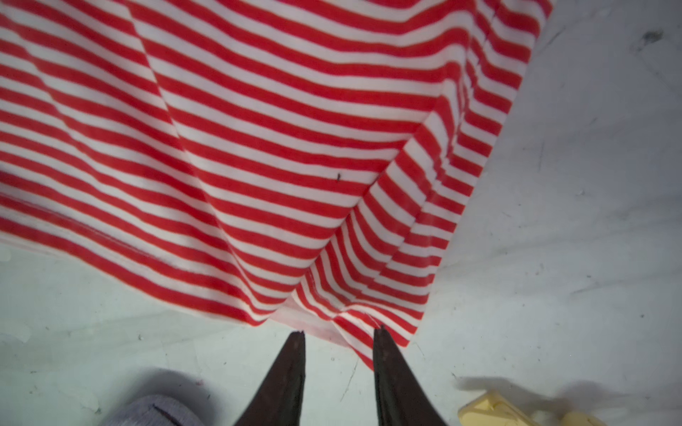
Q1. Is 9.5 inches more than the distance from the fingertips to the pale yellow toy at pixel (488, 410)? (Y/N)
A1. Y.

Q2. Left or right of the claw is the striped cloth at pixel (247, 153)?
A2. Left.

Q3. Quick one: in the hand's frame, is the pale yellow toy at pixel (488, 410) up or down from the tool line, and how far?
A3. 3.2 inches down.

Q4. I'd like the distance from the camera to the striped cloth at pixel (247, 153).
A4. Roughly 4.2 inches.

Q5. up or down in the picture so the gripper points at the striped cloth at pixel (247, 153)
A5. Up.

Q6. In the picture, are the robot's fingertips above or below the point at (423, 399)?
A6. Above.

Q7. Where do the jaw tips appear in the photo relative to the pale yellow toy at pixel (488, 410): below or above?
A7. Above.

